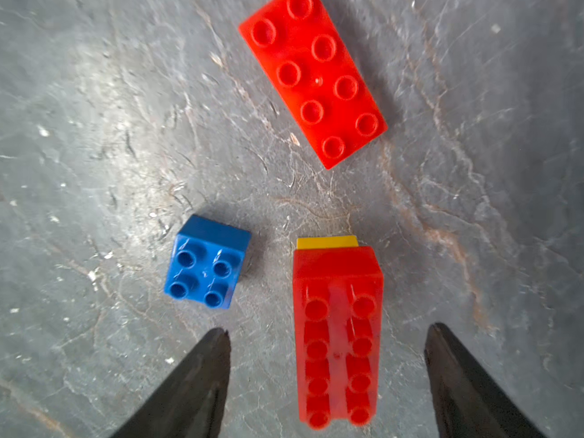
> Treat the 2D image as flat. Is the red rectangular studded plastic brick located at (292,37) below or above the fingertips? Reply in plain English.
In the 2D image, the red rectangular studded plastic brick located at (292,37) is above the fingertips.
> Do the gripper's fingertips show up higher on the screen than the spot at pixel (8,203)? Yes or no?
No.
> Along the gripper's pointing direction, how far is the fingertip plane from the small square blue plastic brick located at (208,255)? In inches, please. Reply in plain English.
Measured along the approach axis, the fingertips are short of the small square blue plastic brick located at (208,255) by 2 inches.
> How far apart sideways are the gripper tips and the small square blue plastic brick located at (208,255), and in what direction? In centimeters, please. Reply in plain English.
With respect to the gripper tips, the lateral displacement of the small square blue plastic brick located at (208,255) is 6 centimeters to the left.
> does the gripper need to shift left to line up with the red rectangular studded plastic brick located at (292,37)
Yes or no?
yes
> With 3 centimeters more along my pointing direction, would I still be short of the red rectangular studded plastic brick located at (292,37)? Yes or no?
yes
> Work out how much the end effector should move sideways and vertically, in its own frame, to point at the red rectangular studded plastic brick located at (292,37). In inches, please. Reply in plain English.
In the tool frame, pointing the fingers straight at the red rectangular studded plastic brick located at (292,37) calls for a shift of 1 inch to the left and 3 inches up.
